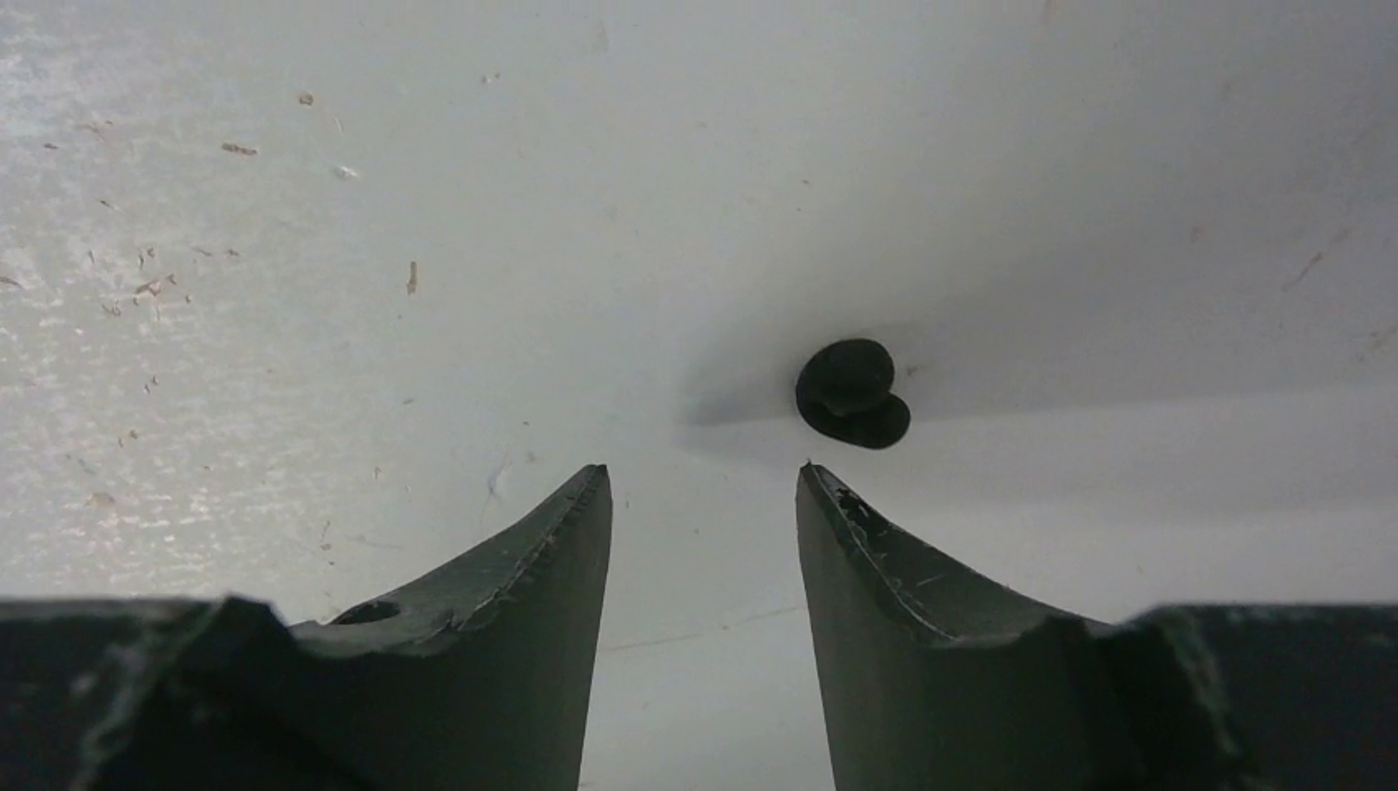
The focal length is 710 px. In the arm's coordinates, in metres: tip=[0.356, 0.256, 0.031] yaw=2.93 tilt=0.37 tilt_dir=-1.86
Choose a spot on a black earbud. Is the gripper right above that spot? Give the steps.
Black earbud: at (851, 411)
Going straight down, the gripper lands at: (700, 434)
Error right in the picture ≈ 0.034 m
Error up in the picture ≈ 0.009 m
Picture right, in the arm's axes = (cos(yaw), sin(yaw)) = (cos(2.93), sin(2.93)) = (-0.978, 0.210)
Picture up, in the arm's axes = (-sin(yaw), cos(yaw)) = (-0.210, -0.978)
Move = error right × picture right + error up × picture up = 0.034 × (-0.978, 0.210) + 0.009 × (-0.210, -0.978) = (-0.035, -0.002) m
Goal = tip + move = (0.356, 0.256) + (-0.035, -0.002) = (0.321, 0.254) m
Distance to move = √((-0.035)² + (-0.002)²) = 0.035 m
Lined up (within 0.02 m)? 0.035 ≥ 0.02, so no
